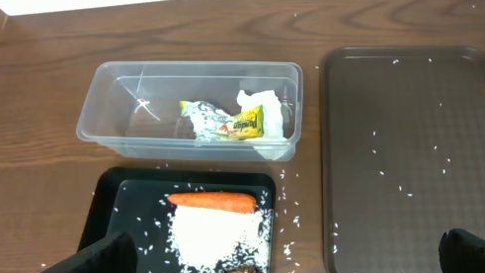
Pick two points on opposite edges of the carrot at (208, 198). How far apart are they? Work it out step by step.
Real size ≈ 12.9 cm
Endpoints: (172, 194), (254, 204)
Size in pixels = √((254 - 172)² + (204 - 194)²) = 83 px
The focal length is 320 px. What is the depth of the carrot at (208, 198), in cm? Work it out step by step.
Depth = focal length · real size / size in pixels = 320 · 12.9 / 83 = 49.7 cm
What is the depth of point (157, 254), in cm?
46.6
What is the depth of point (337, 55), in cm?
59.0
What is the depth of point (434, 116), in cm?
53.2
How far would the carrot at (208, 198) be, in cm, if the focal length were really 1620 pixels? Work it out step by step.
Depth = focal length · real size / size in pixels = 1620 · 12.9 / 83 = 251.8 cm
